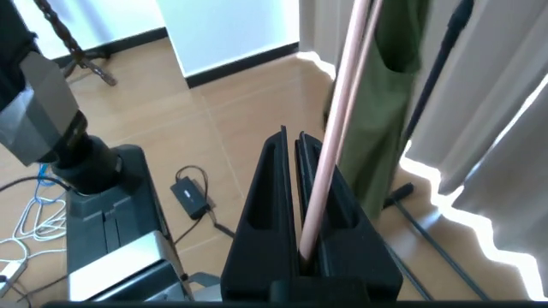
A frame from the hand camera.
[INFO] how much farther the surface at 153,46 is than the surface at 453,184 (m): 1.2
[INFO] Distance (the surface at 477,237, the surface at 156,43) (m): 2.5
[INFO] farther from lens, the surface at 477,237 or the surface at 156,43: surface at 156,43
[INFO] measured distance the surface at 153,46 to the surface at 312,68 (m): 1.4
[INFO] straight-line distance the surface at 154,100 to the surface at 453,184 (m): 1.7
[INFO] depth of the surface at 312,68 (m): 1.7
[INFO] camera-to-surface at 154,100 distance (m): 1.8
